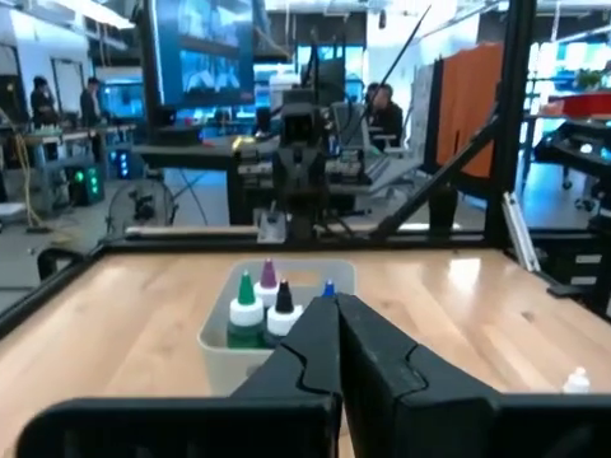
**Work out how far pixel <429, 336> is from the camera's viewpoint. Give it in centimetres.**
48.0 cm from the camera.

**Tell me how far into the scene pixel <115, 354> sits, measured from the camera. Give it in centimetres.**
Roughly 44.3 cm from the viewpoint.

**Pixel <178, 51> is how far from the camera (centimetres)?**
Somewhere near 125.8 cm.

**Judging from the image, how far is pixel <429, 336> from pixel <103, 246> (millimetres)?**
roughly 587 mm

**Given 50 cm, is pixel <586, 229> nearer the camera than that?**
No.

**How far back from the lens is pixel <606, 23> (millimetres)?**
The depth is 4559 mm.

